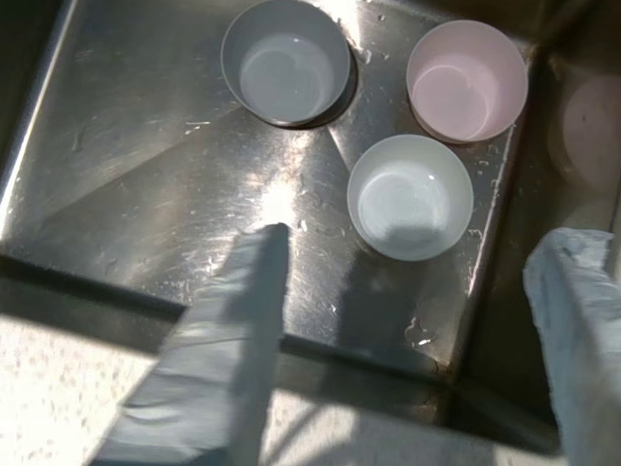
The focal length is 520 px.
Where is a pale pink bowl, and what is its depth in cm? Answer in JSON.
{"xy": [466, 67], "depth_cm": 56.9}
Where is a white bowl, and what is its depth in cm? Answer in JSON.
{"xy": [409, 193], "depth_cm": 55.3}
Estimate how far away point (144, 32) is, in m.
0.557
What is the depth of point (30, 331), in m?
0.290
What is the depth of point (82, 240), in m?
0.523
